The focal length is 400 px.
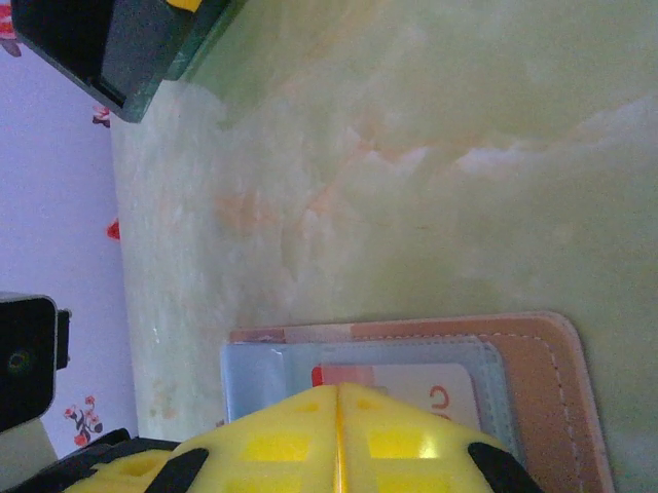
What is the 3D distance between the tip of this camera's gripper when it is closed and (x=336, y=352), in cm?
2.4

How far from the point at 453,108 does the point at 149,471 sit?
5.44 inches

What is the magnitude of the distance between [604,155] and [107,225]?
0.66m

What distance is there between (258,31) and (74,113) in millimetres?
563

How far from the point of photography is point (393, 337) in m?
0.10

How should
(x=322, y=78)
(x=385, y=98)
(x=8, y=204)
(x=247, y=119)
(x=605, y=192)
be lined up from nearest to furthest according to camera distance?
1. (x=605, y=192)
2. (x=385, y=98)
3. (x=322, y=78)
4. (x=247, y=119)
5. (x=8, y=204)

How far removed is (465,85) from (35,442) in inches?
7.16

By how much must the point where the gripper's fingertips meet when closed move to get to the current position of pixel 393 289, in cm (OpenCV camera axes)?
(1.4, -2.6, 0.9)

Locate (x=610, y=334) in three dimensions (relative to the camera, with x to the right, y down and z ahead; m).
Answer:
(0.044, 0.014, 0.062)

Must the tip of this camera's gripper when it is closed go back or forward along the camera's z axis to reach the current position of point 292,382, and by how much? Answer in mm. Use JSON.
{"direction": "forward", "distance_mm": 40}

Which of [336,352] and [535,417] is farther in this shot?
[336,352]

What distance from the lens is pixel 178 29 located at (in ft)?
0.47

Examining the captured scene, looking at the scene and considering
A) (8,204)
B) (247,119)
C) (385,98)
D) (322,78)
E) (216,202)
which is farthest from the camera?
(8,204)

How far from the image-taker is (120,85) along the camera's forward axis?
0.20 m

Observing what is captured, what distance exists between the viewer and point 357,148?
0.11m

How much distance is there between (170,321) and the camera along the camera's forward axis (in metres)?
0.31

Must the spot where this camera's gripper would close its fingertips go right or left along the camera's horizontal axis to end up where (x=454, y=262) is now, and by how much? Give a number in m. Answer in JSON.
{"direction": "right", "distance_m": 0.025}

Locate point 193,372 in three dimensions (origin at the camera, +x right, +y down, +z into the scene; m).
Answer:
(-0.092, 0.084, 0.266)

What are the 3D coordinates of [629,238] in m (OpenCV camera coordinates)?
(0.045, -0.001, 0.059)

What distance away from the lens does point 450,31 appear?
82 millimetres

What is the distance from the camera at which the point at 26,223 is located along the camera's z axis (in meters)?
0.55

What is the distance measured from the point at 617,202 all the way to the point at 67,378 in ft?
2.26

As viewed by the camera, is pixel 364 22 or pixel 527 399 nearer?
pixel 527 399

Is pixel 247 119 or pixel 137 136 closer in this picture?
pixel 247 119

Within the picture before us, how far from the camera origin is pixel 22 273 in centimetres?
54.2

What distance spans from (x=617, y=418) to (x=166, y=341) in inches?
13.05

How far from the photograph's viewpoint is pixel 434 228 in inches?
3.53
